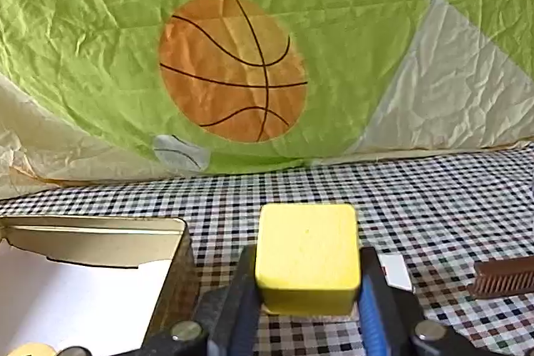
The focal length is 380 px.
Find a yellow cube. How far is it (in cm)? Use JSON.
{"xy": [306, 246], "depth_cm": 10.7}
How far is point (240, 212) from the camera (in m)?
0.365
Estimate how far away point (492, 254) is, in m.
0.285
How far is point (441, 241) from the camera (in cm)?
31.0
